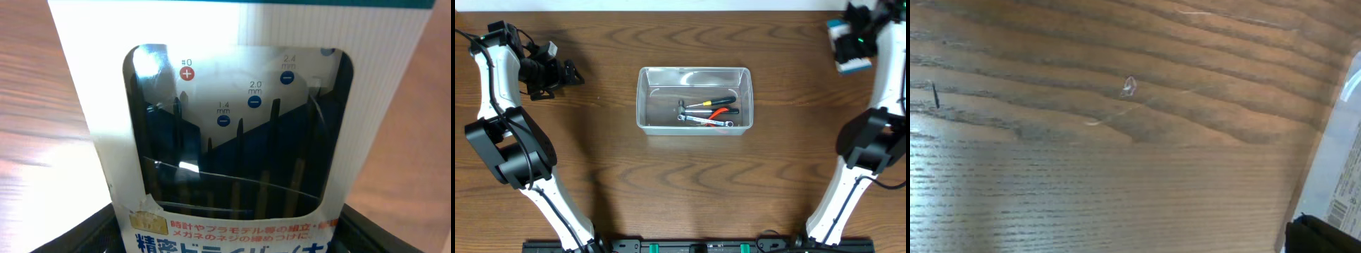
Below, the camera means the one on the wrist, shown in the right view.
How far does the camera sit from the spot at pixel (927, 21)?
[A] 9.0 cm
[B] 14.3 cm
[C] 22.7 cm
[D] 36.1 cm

[B] 14.3 cm

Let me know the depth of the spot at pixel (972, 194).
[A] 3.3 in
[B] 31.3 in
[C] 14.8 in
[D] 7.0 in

[D] 7.0 in

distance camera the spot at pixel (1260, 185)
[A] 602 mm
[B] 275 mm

[B] 275 mm

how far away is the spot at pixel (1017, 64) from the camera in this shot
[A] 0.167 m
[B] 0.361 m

[A] 0.167 m

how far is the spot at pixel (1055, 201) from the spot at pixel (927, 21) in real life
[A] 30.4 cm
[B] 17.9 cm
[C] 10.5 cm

[C] 10.5 cm

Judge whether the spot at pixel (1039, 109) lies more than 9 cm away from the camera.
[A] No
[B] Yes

[B] Yes

